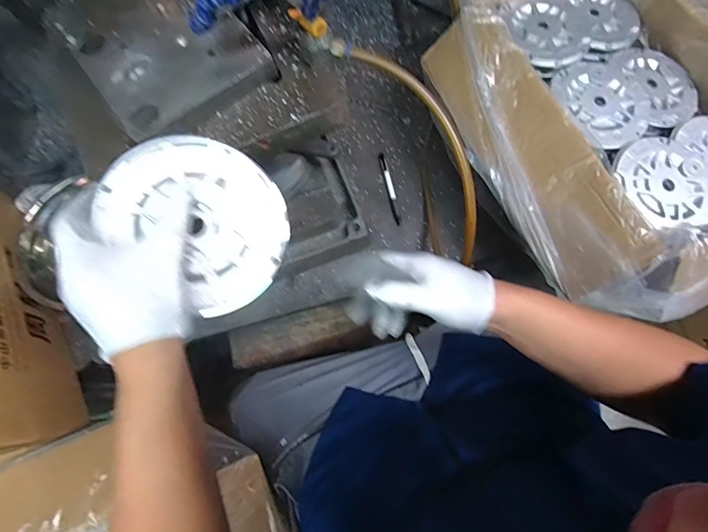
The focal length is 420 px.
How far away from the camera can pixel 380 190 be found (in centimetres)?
73.2

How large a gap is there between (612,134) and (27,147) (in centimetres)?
98.2

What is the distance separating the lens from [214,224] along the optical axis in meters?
0.351

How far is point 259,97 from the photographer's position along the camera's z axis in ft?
1.405

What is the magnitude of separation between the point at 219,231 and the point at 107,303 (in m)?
0.095

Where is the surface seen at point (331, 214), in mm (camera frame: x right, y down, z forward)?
(-33, -79, 652)

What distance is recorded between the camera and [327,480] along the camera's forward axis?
1.715 ft

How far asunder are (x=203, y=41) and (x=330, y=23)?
1.710 ft

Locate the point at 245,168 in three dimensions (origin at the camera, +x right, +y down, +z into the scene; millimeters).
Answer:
(-89, -80, 352)

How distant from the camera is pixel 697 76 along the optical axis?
56.4 cm

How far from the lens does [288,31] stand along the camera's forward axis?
0.449 metres

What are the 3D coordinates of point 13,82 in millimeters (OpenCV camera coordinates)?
(-688, -371, 901)

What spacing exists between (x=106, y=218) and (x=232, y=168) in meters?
0.100

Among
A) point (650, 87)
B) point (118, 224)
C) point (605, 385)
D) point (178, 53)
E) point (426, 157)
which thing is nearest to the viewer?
point (118, 224)

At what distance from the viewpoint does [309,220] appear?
645 millimetres

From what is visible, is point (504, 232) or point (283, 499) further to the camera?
point (504, 232)

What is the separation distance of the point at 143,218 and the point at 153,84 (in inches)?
6.22

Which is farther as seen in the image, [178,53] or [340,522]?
[340,522]

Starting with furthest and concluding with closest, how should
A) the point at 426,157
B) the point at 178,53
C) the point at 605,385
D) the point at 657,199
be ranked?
the point at 426,157, the point at 657,199, the point at 178,53, the point at 605,385

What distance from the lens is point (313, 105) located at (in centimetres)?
42.1

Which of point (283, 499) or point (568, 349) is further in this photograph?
point (283, 499)

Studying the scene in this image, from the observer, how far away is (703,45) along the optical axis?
0.543 meters

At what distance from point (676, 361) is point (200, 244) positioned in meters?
0.428
